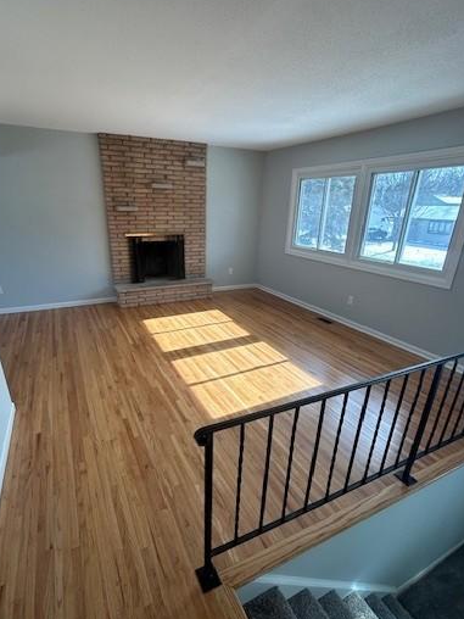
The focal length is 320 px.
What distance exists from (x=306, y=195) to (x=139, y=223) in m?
2.64

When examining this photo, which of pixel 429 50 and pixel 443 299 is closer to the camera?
pixel 429 50

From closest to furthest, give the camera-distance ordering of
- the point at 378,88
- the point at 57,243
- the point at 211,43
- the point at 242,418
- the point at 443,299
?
the point at 242,418, the point at 211,43, the point at 378,88, the point at 443,299, the point at 57,243

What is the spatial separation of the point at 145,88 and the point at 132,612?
341 cm

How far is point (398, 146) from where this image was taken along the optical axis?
3.70 m

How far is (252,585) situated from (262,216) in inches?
217

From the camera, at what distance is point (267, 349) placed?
3.67 m

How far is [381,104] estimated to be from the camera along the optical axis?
302cm

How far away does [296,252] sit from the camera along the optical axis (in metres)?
5.28

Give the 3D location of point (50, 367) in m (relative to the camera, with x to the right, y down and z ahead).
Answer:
(-1.83, 0.59, 3.04)

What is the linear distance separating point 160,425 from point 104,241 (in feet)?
11.6

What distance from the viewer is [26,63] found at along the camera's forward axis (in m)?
2.22

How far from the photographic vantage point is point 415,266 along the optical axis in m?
3.66

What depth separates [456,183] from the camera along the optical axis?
10.8ft

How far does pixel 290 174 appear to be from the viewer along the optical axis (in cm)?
528

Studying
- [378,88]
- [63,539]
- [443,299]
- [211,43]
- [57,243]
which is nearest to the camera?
[63,539]

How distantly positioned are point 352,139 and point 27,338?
469 centimetres

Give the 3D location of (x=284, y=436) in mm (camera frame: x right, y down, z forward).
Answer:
(368, 921, 2231)

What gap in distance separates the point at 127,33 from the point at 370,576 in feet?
12.3

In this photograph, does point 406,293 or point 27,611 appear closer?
point 27,611

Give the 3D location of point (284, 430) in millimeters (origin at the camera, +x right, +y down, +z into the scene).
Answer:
(378, 900, 2292)

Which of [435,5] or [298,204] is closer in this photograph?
[435,5]

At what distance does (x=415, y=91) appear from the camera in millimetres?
2713
